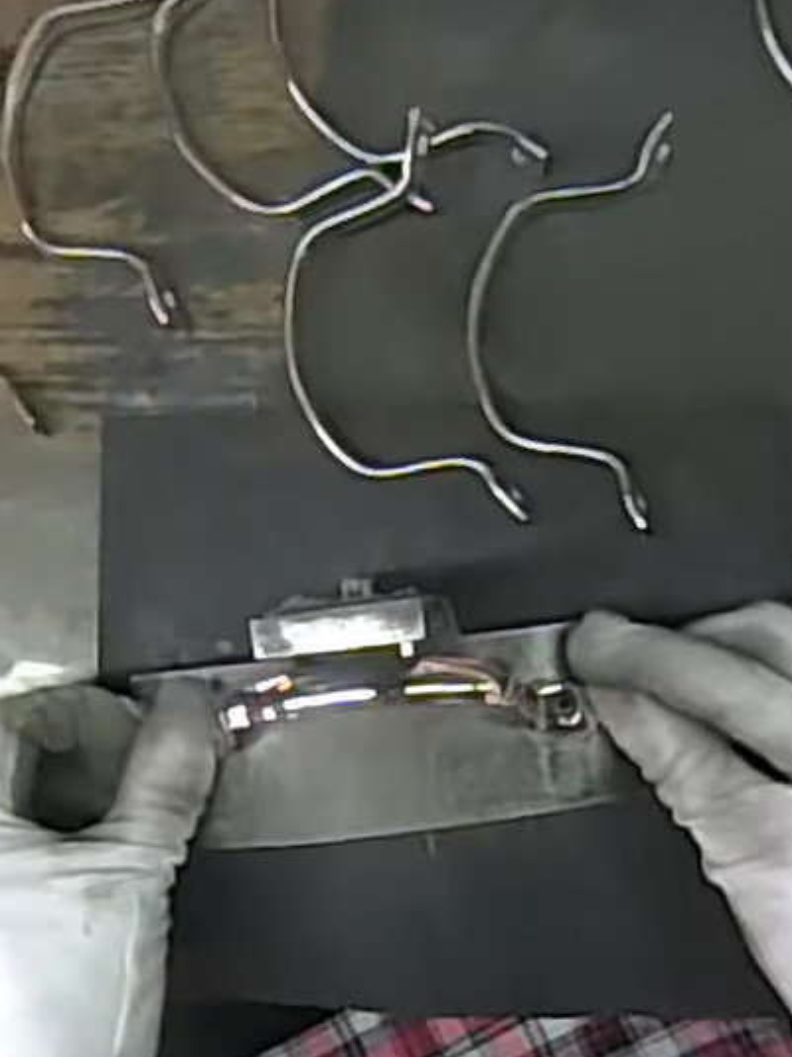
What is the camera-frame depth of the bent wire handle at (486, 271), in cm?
41.6
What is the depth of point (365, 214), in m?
0.412
